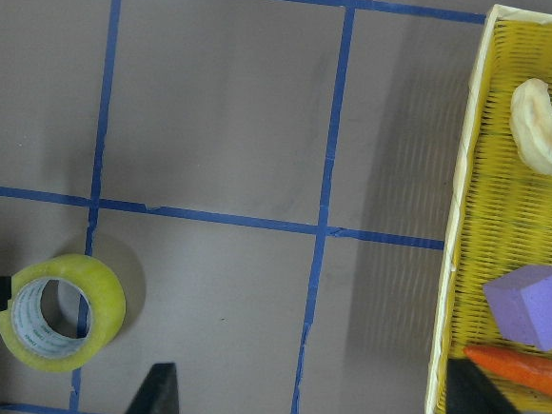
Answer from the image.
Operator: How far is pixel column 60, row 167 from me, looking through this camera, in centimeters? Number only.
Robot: 46.8
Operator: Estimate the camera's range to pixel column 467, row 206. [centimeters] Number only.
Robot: 45.8
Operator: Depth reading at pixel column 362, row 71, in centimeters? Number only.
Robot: 45.9
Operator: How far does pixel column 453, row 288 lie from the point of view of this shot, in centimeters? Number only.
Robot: 44.1
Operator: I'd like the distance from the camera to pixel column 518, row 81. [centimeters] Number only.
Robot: 45.0
